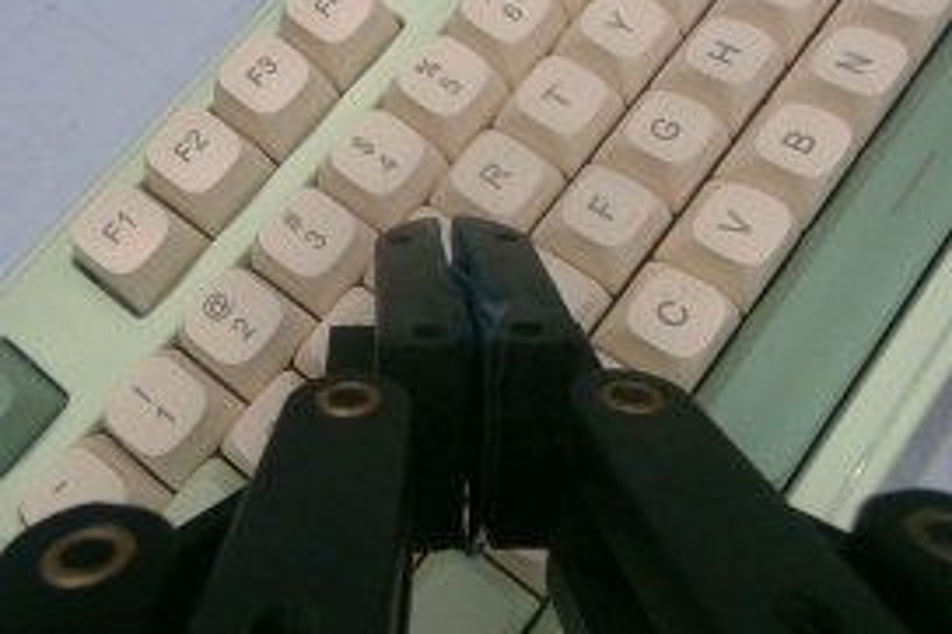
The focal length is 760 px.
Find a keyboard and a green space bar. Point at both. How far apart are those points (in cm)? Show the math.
Keyboard: at (775, 106), depth: about 13.0 cm
Green space bar: at (775, 390), depth: about 11.4 cm
Gap in the image plane: about 4.8 cm
Depth gap = 13.0 - 11.4 = 1.6 cm
Distance = sqrt(gap in the image plane^2 + depth gap^2) = sqrt(4.8^2 + 1.6^2) = 5.1 cm
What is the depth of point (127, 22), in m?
0.202
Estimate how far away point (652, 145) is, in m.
0.128
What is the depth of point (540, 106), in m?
0.133
